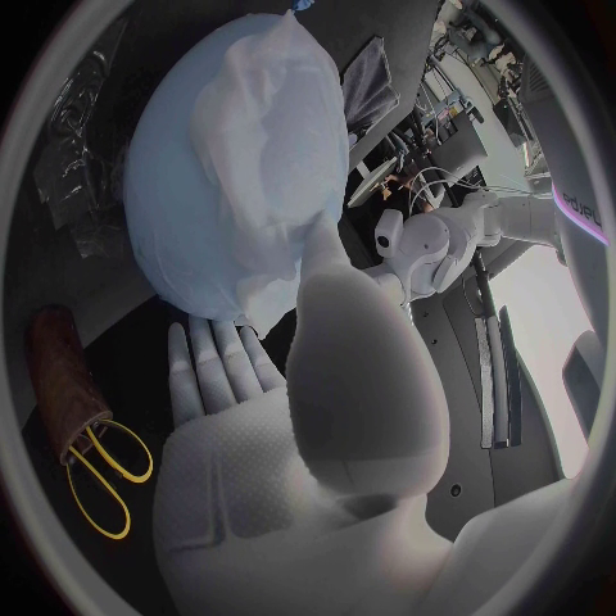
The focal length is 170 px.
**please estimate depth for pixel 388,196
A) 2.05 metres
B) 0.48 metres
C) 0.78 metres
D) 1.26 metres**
A

